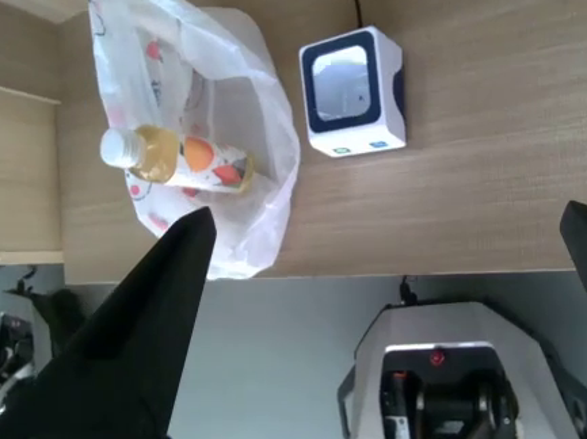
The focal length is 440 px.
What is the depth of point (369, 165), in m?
0.484
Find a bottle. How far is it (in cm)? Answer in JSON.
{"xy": [172, 160], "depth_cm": 48.1}
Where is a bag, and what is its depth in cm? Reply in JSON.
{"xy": [187, 80], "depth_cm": 59.6}
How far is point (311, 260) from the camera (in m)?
0.517
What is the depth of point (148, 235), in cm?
65.4
